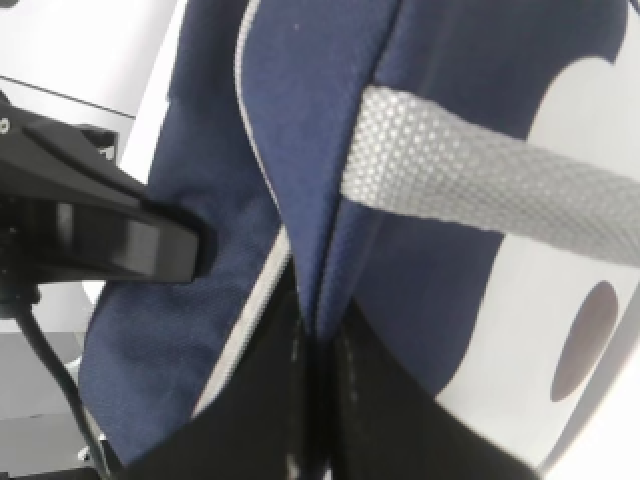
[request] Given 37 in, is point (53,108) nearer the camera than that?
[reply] yes
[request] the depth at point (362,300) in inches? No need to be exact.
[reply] approximately 5 in
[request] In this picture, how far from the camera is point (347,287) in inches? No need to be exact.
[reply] approximately 4 in
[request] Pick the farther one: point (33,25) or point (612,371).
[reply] point (33,25)
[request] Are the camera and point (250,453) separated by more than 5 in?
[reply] no
